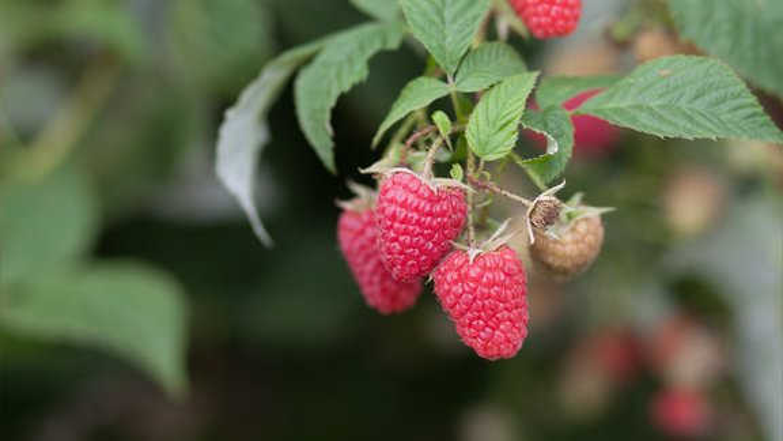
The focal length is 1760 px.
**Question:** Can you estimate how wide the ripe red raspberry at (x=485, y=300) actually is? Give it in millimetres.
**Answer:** 17 mm

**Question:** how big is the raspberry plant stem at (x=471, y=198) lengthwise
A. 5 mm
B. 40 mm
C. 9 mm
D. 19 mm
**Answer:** D

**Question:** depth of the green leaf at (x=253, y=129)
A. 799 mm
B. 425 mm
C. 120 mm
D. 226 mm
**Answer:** B

